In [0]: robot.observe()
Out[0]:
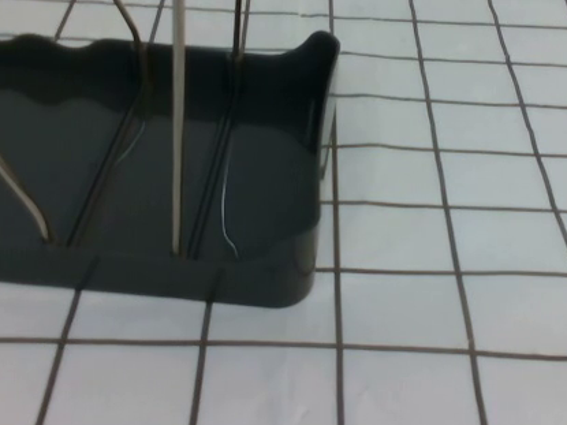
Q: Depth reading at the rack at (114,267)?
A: 310 millimeters.
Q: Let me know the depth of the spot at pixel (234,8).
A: 476 millimeters.
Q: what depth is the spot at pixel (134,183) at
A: 365 millimeters.
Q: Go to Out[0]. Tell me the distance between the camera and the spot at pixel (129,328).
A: 307 millimeters.
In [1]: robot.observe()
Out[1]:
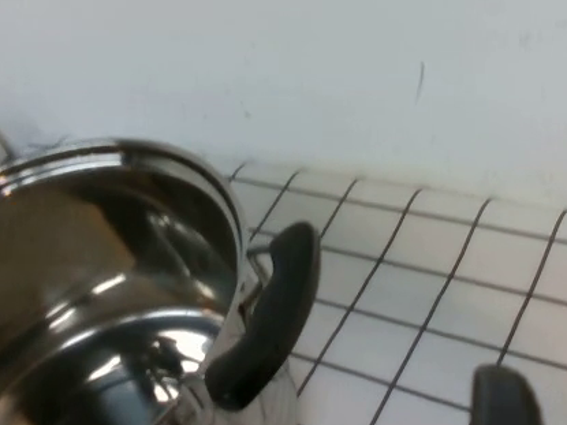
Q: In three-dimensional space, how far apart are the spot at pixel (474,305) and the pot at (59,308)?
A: 247 millimeters.
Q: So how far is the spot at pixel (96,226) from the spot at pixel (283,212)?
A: 138 millimeters.
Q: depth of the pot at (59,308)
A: 512 millimeters.
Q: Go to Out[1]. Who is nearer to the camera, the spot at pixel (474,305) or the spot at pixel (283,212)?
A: The spot at pixel (474,305).
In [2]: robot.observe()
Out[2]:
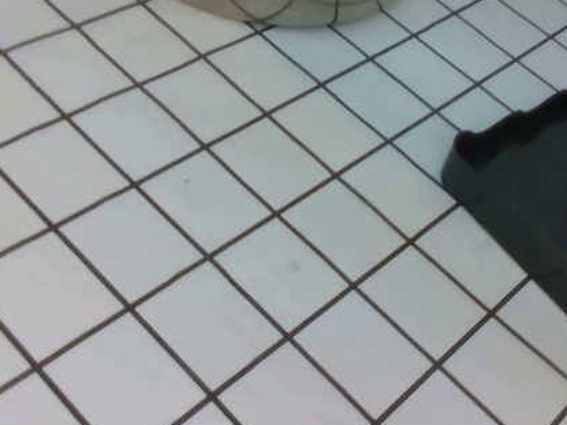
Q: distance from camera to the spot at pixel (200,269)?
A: 346 millimeters.
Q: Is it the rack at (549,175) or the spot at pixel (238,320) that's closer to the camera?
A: The spot at pixel (238,320).
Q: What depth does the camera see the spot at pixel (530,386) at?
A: 342 millimeters.
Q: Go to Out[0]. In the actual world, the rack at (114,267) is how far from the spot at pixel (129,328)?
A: 23 millimeters.
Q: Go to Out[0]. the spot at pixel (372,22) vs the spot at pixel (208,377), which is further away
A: The spot at pixel (372,22).
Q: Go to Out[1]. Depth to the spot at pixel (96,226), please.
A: 493 millimeters.
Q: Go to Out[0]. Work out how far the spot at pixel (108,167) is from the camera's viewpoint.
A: 372 millimeters.
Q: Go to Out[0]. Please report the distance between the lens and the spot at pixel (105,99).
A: 407 millimeters.
